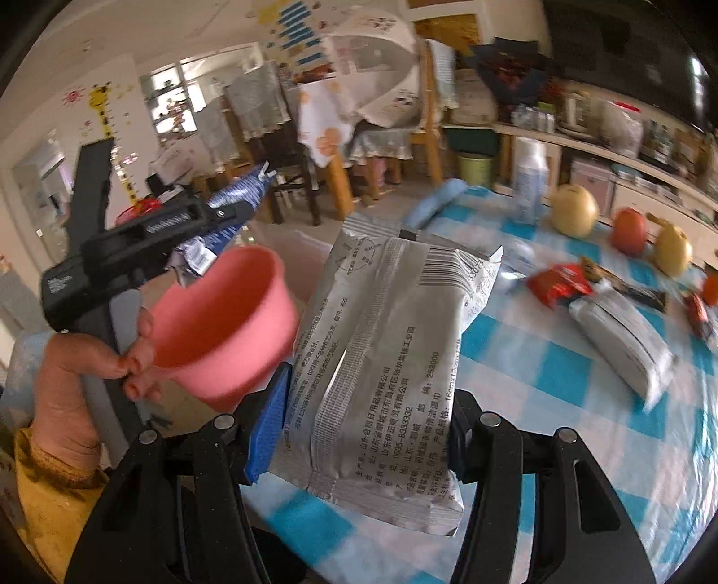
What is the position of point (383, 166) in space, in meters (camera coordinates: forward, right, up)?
(1.692, 0.147, 0.870)

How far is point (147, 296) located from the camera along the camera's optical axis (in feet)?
4.74

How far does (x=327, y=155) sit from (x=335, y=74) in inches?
16.07

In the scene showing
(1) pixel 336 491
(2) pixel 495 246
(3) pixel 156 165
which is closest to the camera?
(1) pixel 336 491

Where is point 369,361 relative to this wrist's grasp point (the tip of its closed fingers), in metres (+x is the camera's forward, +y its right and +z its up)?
(-0.032, 0.002, 0.014)

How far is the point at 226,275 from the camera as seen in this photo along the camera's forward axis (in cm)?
37.9

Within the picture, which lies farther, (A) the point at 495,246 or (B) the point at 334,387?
(A) the point at 495,246

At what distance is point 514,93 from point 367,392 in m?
1.46

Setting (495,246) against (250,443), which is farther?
(495,246)

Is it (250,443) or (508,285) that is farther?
(508,285)

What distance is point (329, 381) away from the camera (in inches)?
3.82

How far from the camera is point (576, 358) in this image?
0.20m

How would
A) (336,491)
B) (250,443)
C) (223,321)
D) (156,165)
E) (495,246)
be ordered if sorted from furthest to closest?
(156,165) → (223,321) → (495,246) → (336,491) → (250,443)

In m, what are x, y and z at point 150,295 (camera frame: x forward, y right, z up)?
(1.441, -1.400, 0.011)

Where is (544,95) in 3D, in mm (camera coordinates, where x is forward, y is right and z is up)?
(865, 912, 1008)

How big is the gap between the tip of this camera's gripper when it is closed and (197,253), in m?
0.14

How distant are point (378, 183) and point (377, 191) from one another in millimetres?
65

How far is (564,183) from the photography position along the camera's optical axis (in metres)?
0.98

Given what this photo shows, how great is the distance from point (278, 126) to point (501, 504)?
133.6cm

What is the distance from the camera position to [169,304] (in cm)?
32.9

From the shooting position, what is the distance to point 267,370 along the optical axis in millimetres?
281

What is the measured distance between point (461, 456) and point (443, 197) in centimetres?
46.2

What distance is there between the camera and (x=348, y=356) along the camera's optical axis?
101 millimetres

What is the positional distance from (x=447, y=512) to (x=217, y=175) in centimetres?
369.1

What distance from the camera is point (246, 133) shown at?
3.792 feet

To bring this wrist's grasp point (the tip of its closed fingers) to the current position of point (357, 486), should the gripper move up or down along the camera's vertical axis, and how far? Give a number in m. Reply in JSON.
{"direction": "down", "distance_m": 0.031}

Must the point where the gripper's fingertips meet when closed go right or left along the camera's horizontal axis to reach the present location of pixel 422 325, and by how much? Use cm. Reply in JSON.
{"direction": "right", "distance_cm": 2.1}
